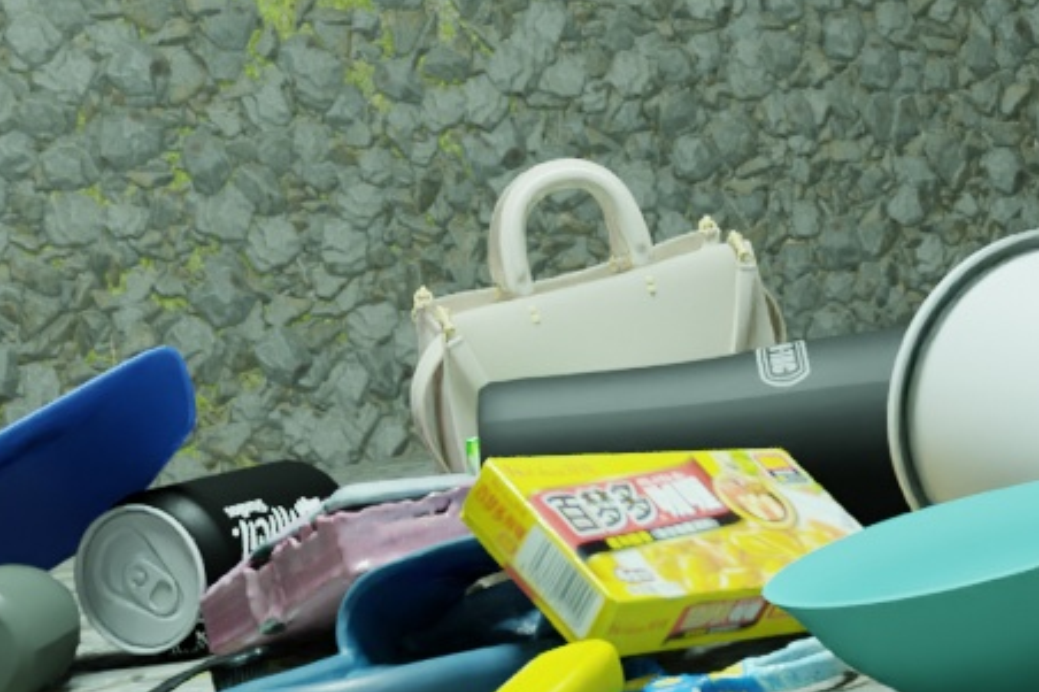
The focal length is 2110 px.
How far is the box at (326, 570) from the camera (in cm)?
87.9
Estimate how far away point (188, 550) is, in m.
1.00
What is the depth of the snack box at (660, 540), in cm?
72.5
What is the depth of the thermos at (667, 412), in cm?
90.8
